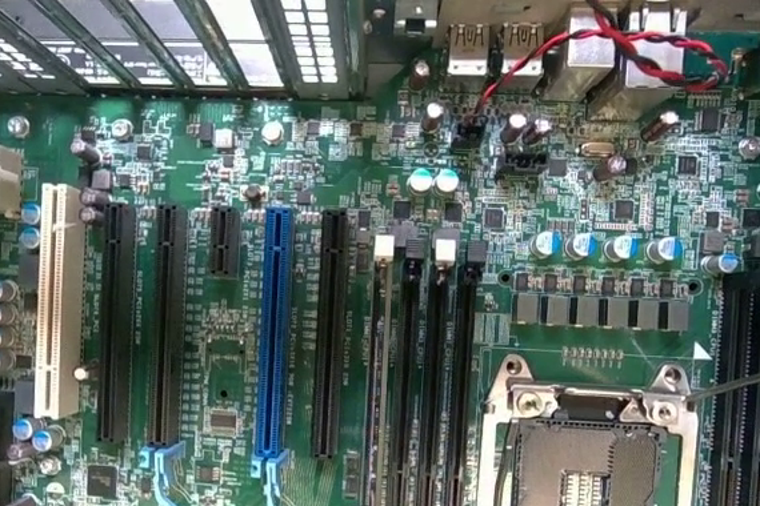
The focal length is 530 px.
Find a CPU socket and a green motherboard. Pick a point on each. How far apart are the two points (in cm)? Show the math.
CPU socket: at (587, 497), depth ≈ 19.2 cm
Green motherboard: at (220, 361), depth ≈ 20.2 cm
Difference in the image plane ≈ 14.6 cm
Depth difference = 20.2 - 19.2 = 1.0 cm
Distance = sqrt(difference in the image plane^2 + depth difference^2) = sqrt(14.6^2 + 1.0^2) = 14.6 cm
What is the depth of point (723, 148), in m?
0.19
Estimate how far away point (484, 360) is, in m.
0.20
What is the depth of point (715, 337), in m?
0.19
